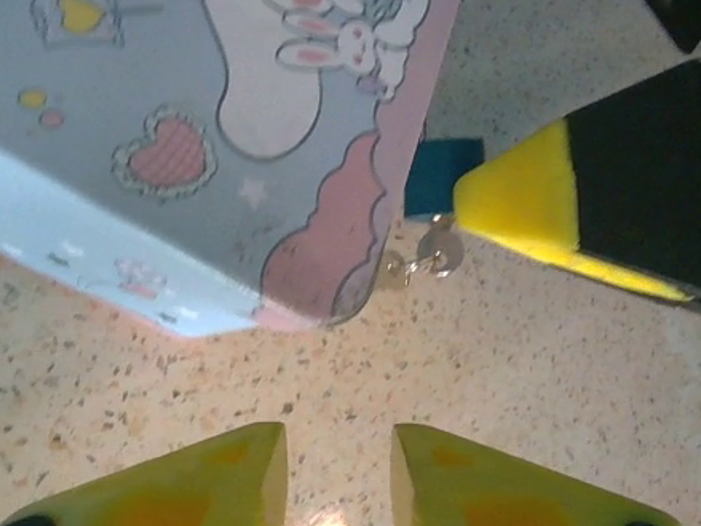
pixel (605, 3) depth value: 37.0 centimeters
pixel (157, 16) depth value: 11.1 centimeters
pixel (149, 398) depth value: 17.3 centimeters
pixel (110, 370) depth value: 16.8 centimeters
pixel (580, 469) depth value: 27.7 centimeters
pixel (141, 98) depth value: 10.7 centimeters
